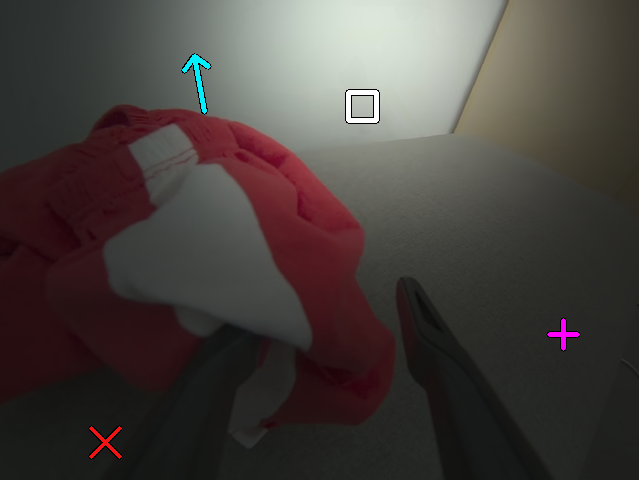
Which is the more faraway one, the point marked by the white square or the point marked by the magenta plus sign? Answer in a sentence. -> The point marked by the white square is the more distant one.
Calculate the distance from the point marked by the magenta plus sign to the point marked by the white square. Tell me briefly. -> About 71.1 cm.
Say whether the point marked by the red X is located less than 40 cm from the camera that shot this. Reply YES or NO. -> YES
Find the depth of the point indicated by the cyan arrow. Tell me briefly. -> About 55.8 cm from the camera.
